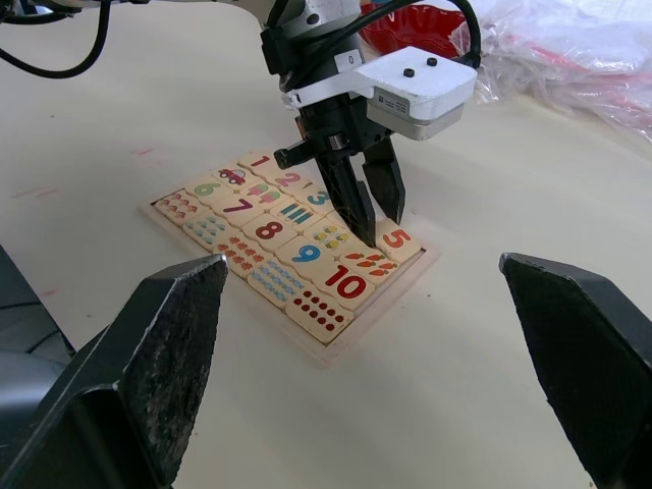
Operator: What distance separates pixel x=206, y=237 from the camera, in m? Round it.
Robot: ~0.29 metres
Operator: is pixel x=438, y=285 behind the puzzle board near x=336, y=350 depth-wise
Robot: Yes
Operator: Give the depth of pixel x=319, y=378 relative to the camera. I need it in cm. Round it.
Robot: ~22 centimetres
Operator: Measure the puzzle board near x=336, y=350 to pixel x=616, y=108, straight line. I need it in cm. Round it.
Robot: ~46 centimetres
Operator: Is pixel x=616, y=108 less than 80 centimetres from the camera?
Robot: Yes
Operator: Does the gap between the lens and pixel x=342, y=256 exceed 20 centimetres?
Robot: Yes
